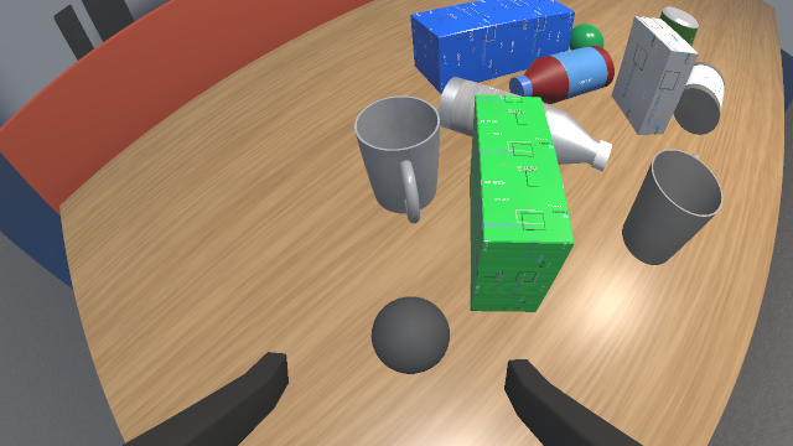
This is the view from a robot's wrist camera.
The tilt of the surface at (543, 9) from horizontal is 1 degree.
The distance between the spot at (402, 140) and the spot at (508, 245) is 7.6 in.
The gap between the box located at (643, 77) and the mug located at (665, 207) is 3.7 in.
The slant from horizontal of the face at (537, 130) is 0 degrees.
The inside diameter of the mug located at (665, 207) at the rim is 2.7 in.
